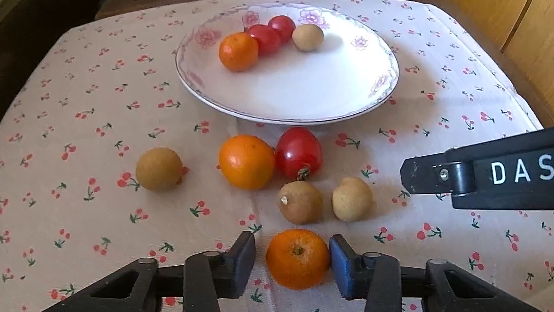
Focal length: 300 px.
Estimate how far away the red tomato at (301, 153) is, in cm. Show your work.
Physical span ≈ 2.9 cm
Opposite edges: (275, 156), (321, 151)
Span in pixels = √((321 − 275)² + (156 − 151)²) = 46 px
Depth = focal length × physical span ÷ span in pixels = 300 × 2.9 ÷ 46 = 18.9 cm
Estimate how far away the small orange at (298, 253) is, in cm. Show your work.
Physical span ≈ 3.3 cm
Opposite edges: (298, 228), (298, 290)
Span in pixels = 290 − 228 = 62 px
Depth = focal length × physical span ÷ span in pixels = 300 × 3.3 ÷ 62 = 16.0 cm
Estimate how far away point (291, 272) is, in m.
0.146
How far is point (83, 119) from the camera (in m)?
0.212
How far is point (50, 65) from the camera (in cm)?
25.6
